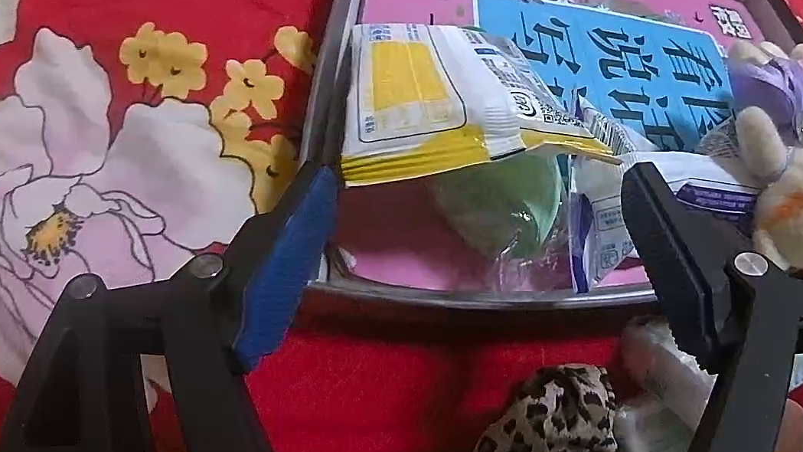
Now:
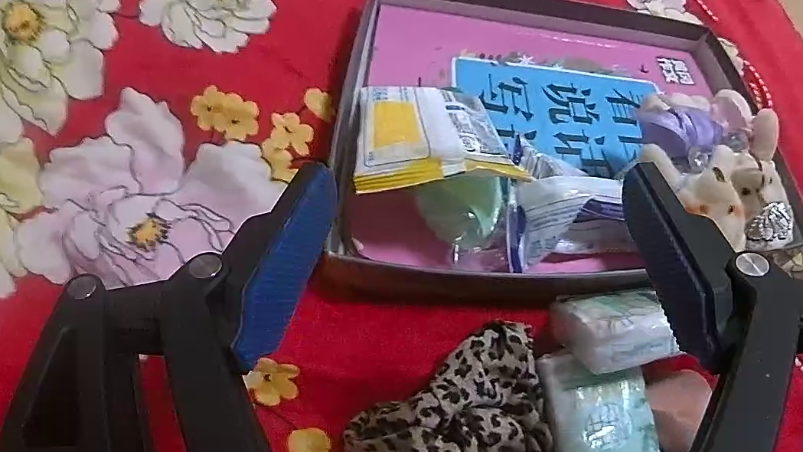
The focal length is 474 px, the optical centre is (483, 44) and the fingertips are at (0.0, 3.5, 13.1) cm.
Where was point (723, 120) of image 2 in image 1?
out of view
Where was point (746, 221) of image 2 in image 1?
out of view
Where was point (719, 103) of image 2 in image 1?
out of view
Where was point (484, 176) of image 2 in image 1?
[546, 154]
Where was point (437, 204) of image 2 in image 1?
[471, 199]
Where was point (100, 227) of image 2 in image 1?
out of view
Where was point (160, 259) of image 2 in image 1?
[63, 279]
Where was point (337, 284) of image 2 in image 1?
[331, 324]
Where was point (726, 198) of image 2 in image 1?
out of view
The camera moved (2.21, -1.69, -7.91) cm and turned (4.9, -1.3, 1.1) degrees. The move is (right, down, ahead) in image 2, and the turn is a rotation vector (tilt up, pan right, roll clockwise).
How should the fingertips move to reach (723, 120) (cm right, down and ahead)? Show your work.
Same point in image 1: out of view, so can't triangulate
Depth ≈ 27.9 cm
Right of the camera ≈ 15.7 cm
Down from the camera ≈ 5.0 cm
From the fingertips = (right, down, depth) − fingertips = (15.7, 5.0, 27.9) − (0.0, 3.5, 13.1) = (15.7, 1.5, 14.8) cm
Between the fingers? no
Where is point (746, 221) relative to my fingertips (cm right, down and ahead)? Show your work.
Same point in image 1: out of view, so can't triangulate
Depth ≈ 23.0 cm
Right of the camera ≈ 15.3 cm
Down from the camera ≈ 10.3 cm
From the fingertips = (right, down, depth) − fingertips = (15.3, 10.3, 23.0) − (0.0, 3.5, 13.1) = (15.3, 6.8, 9.9) cm
Between the fingers? no
